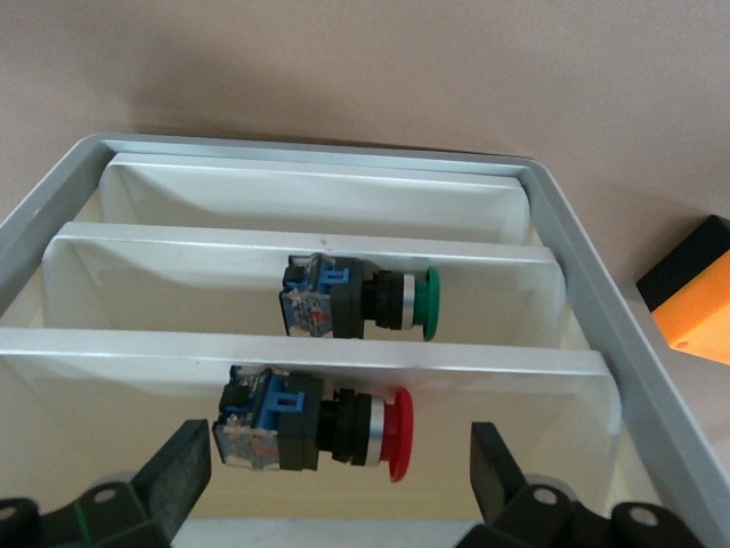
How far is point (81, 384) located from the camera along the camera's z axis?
0.181 metres

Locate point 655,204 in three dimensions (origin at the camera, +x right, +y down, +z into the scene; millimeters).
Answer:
(199, -51, 304)

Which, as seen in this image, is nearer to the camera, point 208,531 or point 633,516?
point 633,516

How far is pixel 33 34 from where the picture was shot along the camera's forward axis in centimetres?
24.1

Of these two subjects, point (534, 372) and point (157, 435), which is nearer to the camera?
point (534, 372)

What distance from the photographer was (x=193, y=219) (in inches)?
11.35

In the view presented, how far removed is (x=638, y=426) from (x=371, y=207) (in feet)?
0.609

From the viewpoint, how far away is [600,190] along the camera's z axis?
0.298 m

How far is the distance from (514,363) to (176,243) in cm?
16.8

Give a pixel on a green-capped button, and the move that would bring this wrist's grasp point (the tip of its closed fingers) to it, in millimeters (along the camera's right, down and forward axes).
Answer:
[359, 299], offset (6, -52, 50)

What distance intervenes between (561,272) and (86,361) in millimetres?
217

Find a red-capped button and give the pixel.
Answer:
(314, 417)

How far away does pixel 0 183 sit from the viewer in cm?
30.8

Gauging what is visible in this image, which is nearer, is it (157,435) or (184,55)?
(157,435)

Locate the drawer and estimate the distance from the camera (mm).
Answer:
(309, 355), 174 mm

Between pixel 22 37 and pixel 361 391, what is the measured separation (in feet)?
0.870

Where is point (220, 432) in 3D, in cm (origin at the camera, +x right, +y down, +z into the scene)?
(-5.8, 6.0, 17.3)

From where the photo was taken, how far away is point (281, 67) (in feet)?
0.817

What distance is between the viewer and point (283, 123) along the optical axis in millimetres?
272

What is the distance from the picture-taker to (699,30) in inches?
9.00
